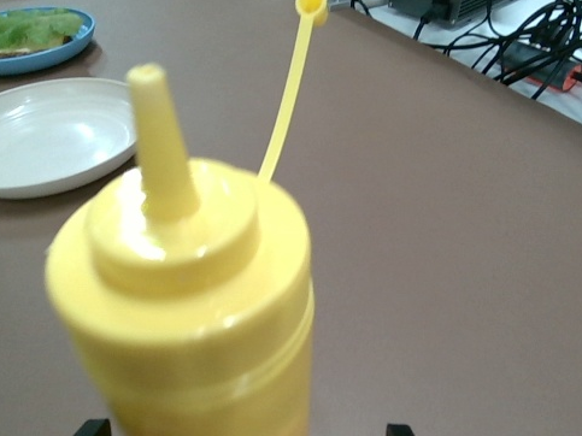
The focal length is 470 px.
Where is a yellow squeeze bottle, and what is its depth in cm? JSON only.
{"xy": [177, 275], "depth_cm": 8.9}
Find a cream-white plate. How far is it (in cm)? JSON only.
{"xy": [41, 139], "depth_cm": 44.8}
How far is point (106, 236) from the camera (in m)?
0.09
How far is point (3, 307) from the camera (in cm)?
30.5
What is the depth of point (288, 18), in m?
0.68
